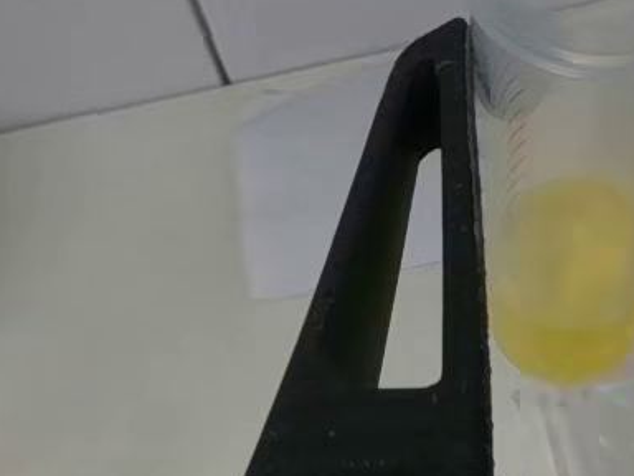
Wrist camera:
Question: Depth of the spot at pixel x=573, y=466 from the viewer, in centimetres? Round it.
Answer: 35

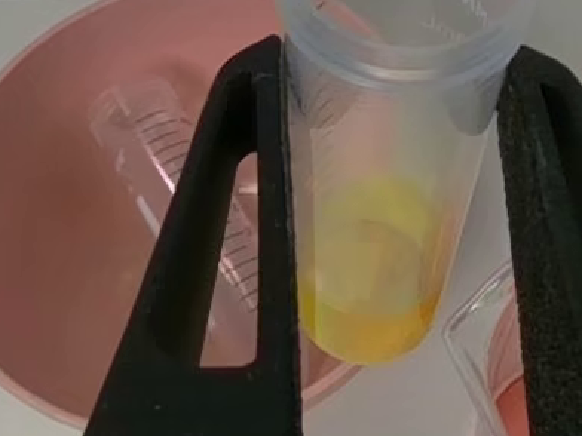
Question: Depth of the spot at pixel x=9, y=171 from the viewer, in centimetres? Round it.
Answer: 32

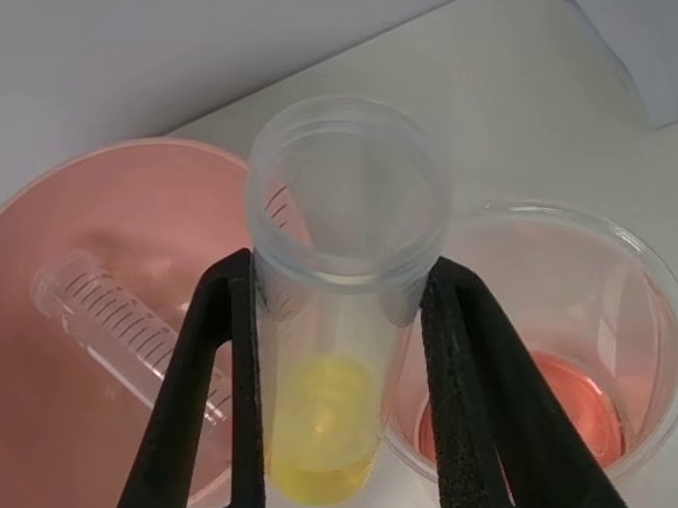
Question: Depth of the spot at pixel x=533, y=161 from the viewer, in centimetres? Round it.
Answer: 33

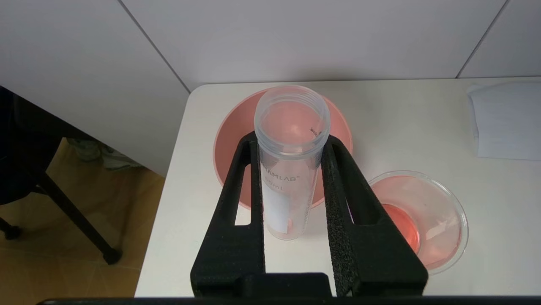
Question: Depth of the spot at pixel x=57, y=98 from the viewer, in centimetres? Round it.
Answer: 55

